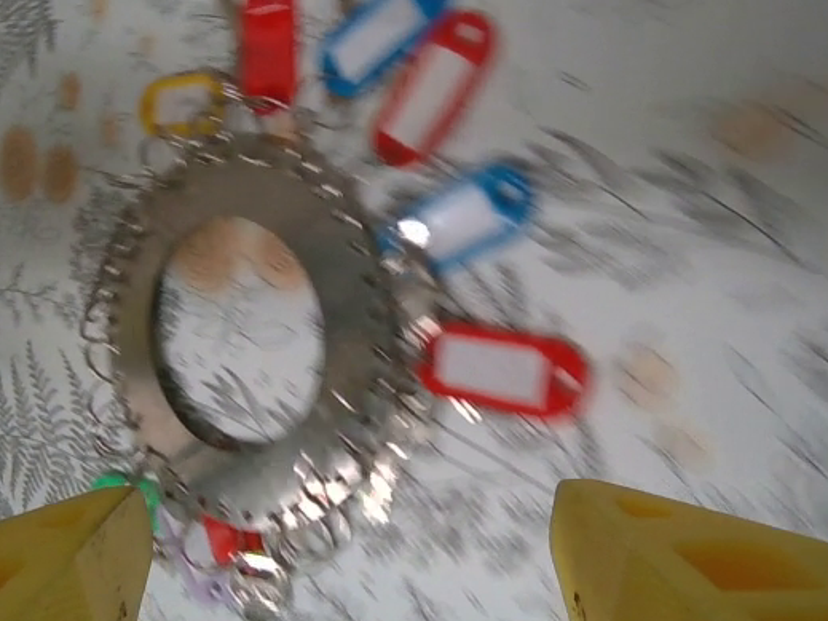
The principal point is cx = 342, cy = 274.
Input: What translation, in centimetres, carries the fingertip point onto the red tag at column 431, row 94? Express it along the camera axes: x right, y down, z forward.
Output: (2.5, -8.9, 9.2)
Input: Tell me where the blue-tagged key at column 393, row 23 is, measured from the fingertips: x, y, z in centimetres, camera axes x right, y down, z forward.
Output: (1.4, -11.3, 9.9)
